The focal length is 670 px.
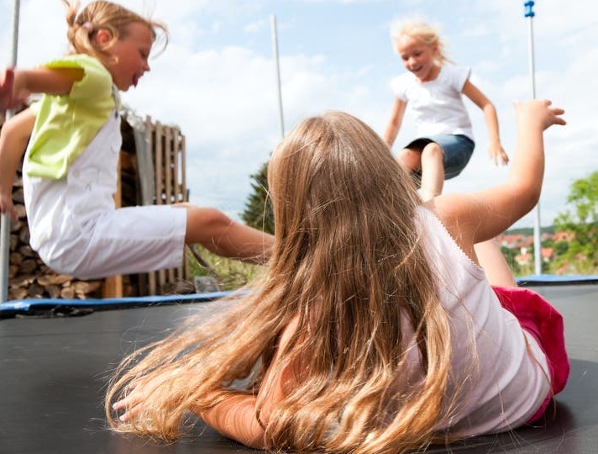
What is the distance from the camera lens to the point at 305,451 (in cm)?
75

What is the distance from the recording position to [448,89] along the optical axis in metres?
2.67

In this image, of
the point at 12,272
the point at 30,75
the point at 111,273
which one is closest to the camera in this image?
the point at 30,75

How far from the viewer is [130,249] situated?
5.67 feet

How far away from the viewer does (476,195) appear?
846mm

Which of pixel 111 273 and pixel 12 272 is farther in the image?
pixel 12 272

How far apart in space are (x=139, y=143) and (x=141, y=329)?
88.4 inches

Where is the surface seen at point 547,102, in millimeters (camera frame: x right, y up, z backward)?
(377, 188, -1022)

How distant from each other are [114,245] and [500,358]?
3.79 ft

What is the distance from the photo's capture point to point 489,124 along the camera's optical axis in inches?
101

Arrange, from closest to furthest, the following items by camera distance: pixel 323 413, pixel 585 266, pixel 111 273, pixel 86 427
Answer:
pixel 323 413 → pixel 86 427 → pixel 111 273 → pixel 585 266

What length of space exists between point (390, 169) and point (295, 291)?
183mm

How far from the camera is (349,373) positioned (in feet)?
2.50

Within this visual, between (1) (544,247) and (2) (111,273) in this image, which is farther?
(1) (544,247)

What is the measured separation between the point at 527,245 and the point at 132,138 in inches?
107

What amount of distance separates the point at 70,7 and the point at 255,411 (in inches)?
63.7

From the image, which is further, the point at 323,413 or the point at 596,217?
the point at 596,217

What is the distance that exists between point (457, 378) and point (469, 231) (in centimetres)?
18

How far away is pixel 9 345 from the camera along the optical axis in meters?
1.69

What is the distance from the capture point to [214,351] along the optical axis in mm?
873

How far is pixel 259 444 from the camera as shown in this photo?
0.77m

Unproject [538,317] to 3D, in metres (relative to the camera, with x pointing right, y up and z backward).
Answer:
(0.34, -0.13, -0.94)

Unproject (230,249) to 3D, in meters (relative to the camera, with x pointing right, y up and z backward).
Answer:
(-0.18, -0.06, -1.75)
